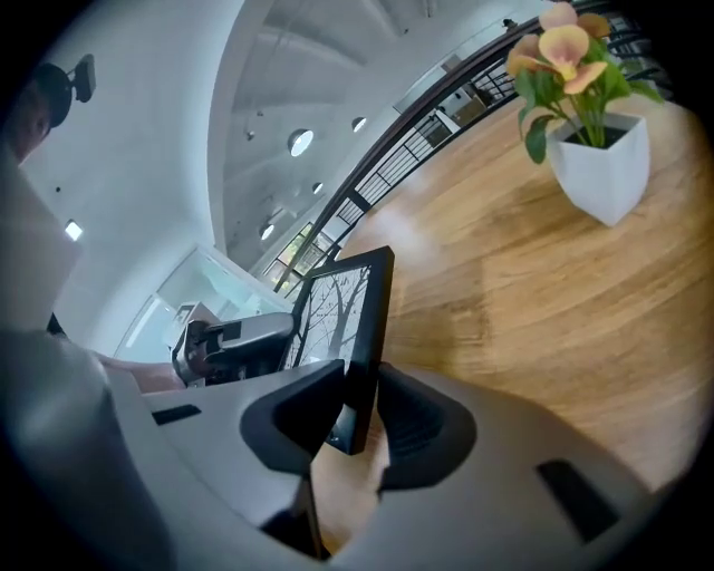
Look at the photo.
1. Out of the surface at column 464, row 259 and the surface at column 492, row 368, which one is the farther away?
the surface at column 464, row 259
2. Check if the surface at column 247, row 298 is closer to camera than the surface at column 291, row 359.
no
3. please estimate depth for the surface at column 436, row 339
139 millimeters
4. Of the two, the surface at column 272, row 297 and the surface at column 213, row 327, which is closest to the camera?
the surface at column 213, row 327
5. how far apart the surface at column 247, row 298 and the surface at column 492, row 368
3236 millimeters
